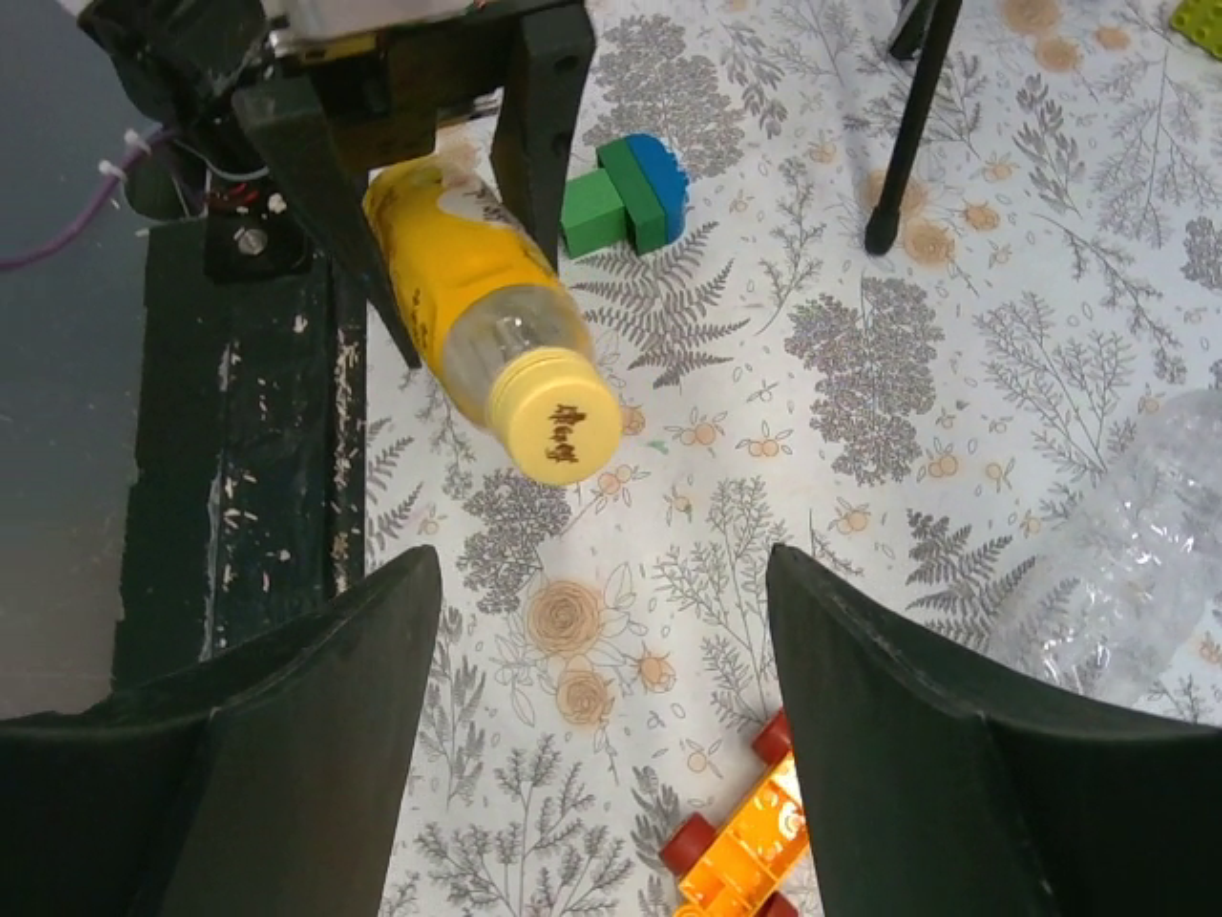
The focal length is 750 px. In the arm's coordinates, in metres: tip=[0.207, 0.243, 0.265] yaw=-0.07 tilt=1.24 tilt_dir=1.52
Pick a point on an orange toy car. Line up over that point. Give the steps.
Orange toy car: pixel (732, 870)
Going straight down, the gripper lands at: (638, 682)
Gap right in the image ≈ 0.041 m
Gap up in the image ≈ -0.082 m
Image right, in the arm's axes = (cos(yaw), sin(yaw)) = (cos(-0.07), sin(-0.07)) = (0.998, -0.070)
Image up, in the arm's axes = (-sin(yaw), cos(yaw)) = (0.070, 0.998)
Move = gap right * image right + gap up * image up = 0.041 * (0.998, -0.070) + (-0.082) * (0.070, 0.998) = (0.035, -0.085) m
Target = tip + move = (0.207, 0.243) + (0.035, -0.085) = (0.242, 0.158) m
Length of the move = sqrt(0.035^2 + (-0.085)^2) = 0.092 m
Lined up before the move (within 0.02 m)? 0.092 >= 0.02, so no
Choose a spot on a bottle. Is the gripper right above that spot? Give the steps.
Bottle: pixel (499, 329)
Going straight down, the gripper lands at: (638, 682)
Gap right in the image ≈ -0.030 m
Gap up in the image ≈ 0.069 m
Image right, in the arm's axes = (cos(yaw), sin(yaw)) = (cos(-0.07), sin(-0.07)) = (0.998, -0.070)
Image up, in the arm's axes = (-sin(yaw), cos(yaw)) = (0.070, 0.998)
Move = gap right * image right + gap up * image up = -0.030 * (0.998, -0.070) + 0.069 * (0.070, 0.998) = (-0.025, 0.071) m
Target = tip + move = (0.207, 0.243) + (-0.025, 0.071) = (0.182, 0.314) m
Length of the move = sqrt((-0.025)^2 + 0.071^2) = 0.075 m
Lined up (within 0.02 m)? 0.075 >= 0.02, so no
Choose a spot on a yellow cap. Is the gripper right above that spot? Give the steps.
Yellow cap: pixel (554, 415)
Going straight down, the gripper lands at: (638, 682)
Gap right in the image ≈ -0.014 m
Gap up in the image ≈ 0.040 m
Image right, in the arm's axes = (cos(yaw), sin(yaw)) = (cos(-0.07), sin(-0.07)) = (0.998, -0.070)
Image up, in the arm's axes = (-sin(yaw), cos(yaw)) = (0.070, 0.998)
Move = gap right * image right + gap up * image up = -0.014 * (0.998, -0.070) + 0.040 * (0.070, 0.998) = (-0.011, 0.041) m
Target = tip + move = (0.207, 0.243) + (-0.011, 0.041) = (0.196, 0.284) m
Length of the move = sqrt((-0.011)^2 + 0.041^2) = 0.042 m
Lined up (within 0.02 m)? 0.042 >= 0.02, so no
